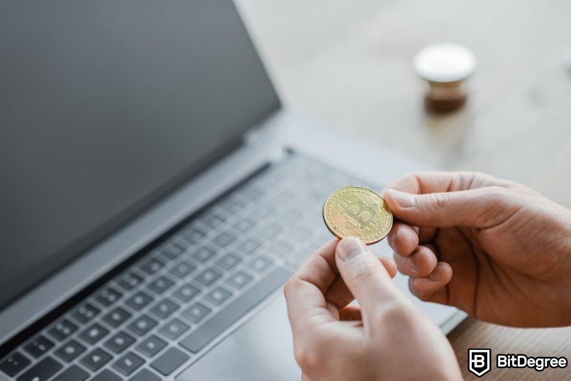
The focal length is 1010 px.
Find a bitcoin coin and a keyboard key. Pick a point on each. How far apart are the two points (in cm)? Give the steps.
Bitcoin coin: pixel (357, 214), depth ≈ 59.1 cm
Keyboard key: pixel (235, 310), depth ≈ 61.6 cm
Gap across the image ≈ 9.4 cm
Depth gap = 61.6 − 59.1 = 2.5 cm
Total distance = √(gap across the image² + depth gap²) = √(9.4² + 2.5²) = 9.7 cm
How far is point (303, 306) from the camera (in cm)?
54.4
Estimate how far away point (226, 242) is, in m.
0.661
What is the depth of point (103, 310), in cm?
62.5
